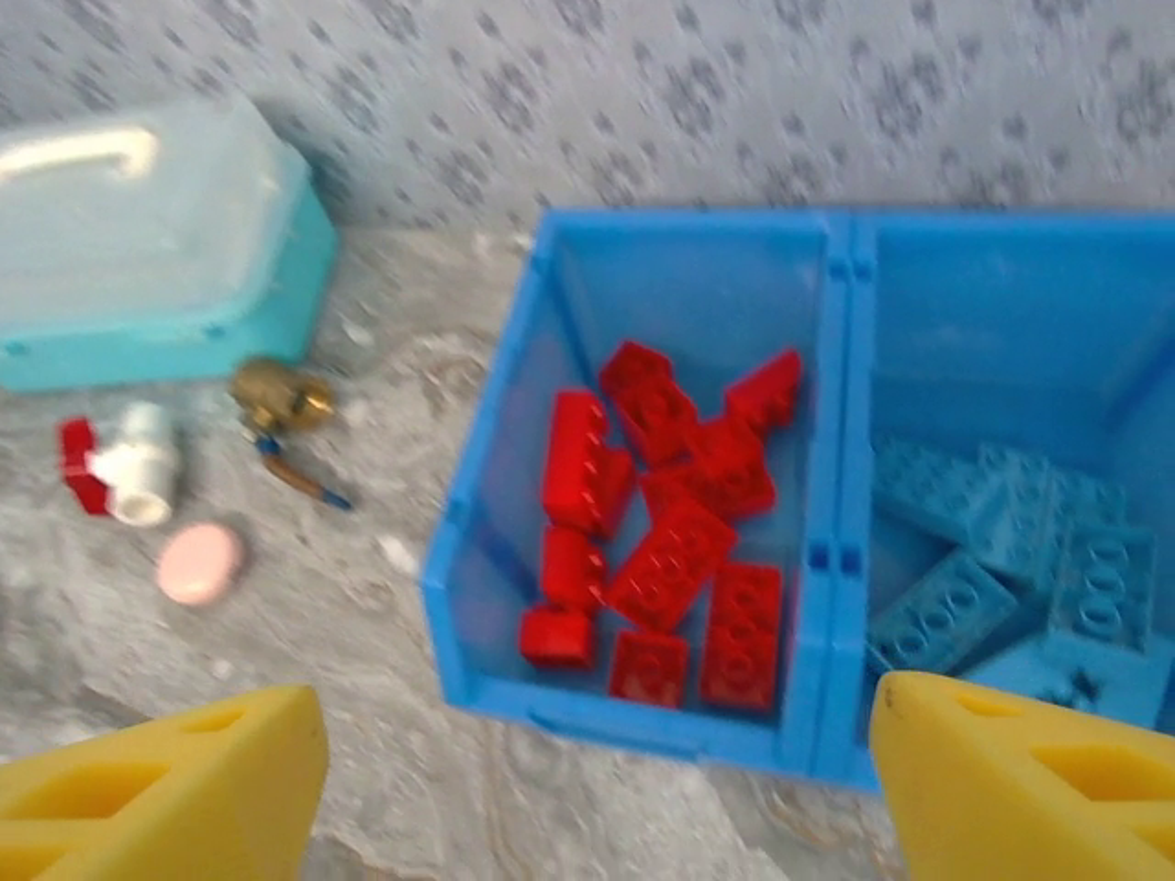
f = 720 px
Input: Please tell me the depth of the small blue brick at (951, 610) as seen from the camera. Report lengths in centimetres. Round it.
Output: Around 31cm
Input: real length of the small blue brick at (951, 610)? Report lengths in centimetres. Round it.
Output: Around 7cm
